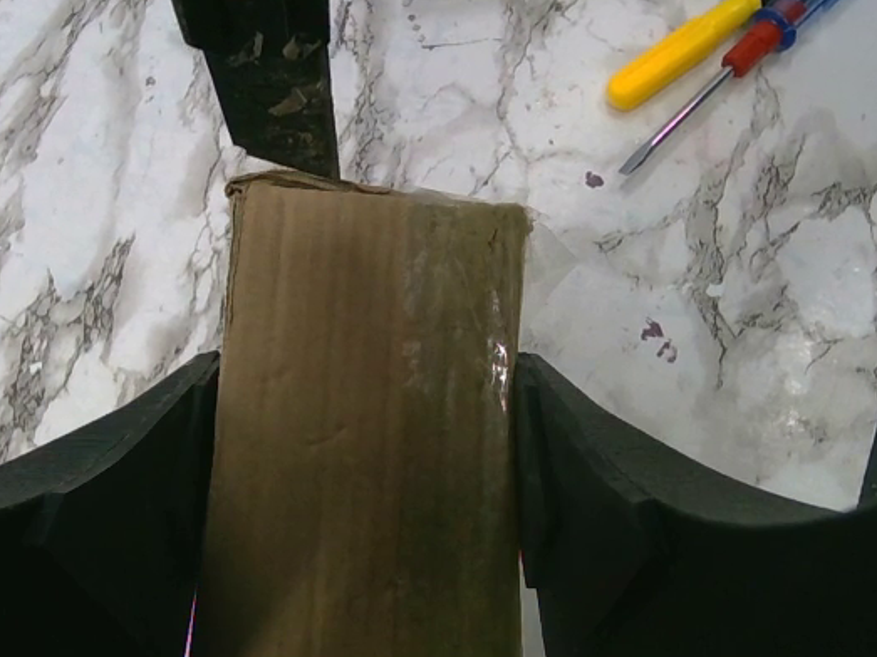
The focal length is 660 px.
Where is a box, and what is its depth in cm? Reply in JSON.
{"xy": [363, 538], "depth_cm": 12.1}
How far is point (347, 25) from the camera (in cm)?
38.4
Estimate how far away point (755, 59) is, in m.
0.307
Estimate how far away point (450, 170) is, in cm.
34.3
